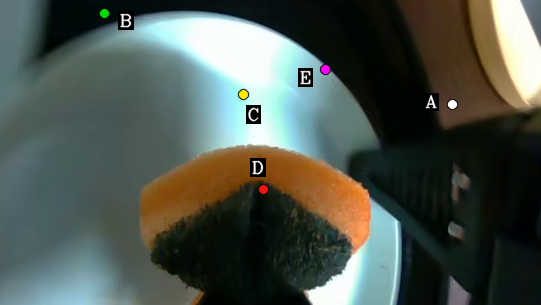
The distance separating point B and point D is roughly 4 inches.
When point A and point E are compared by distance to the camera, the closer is point E.
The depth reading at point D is 3 inches.
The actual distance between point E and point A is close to 6 inches.
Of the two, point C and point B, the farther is point C.
